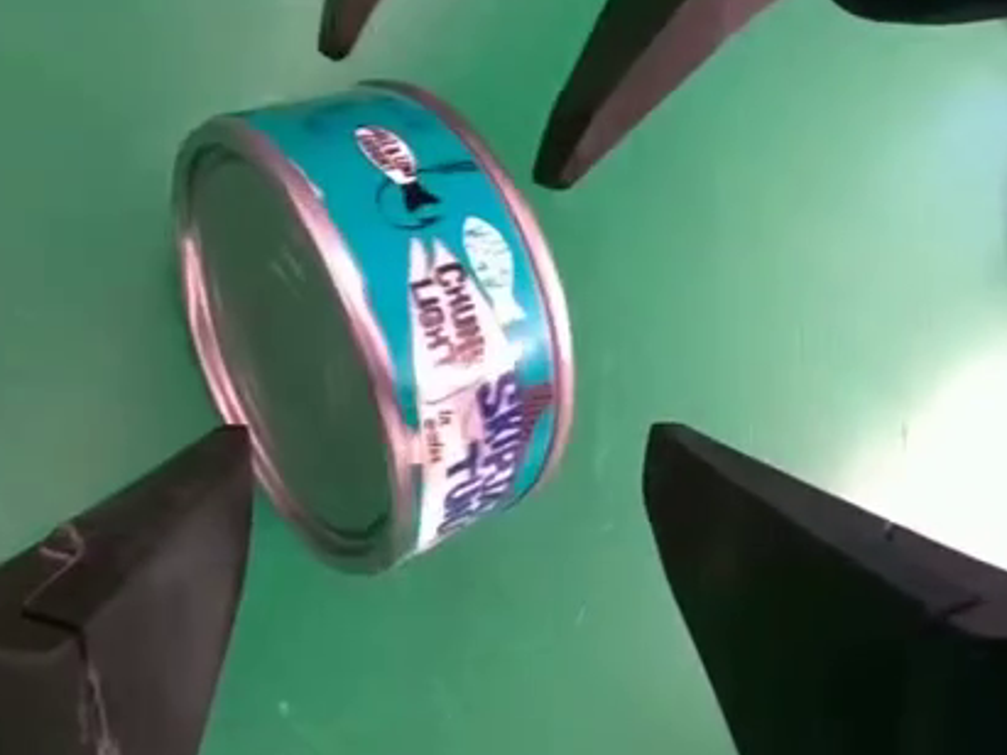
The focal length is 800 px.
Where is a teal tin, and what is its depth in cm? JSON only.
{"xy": [373, 283], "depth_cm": 10.8}
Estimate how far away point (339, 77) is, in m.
0.22
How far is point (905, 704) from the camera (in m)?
0.06
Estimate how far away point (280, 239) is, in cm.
12.4
